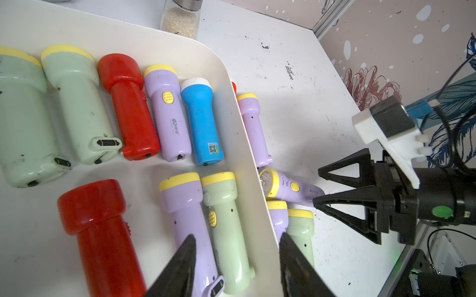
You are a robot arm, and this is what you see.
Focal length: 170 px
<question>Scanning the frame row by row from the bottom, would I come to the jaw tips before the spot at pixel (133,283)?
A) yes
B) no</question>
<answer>B) no</answer>
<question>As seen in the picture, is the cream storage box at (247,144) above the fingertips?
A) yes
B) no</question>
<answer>A) yes</answer>
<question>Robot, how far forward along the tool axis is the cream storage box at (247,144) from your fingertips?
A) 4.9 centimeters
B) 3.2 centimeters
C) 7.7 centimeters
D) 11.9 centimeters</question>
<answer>D) 11.9 centimeters</answer>
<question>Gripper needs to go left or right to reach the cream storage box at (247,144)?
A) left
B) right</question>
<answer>B) right</answer>
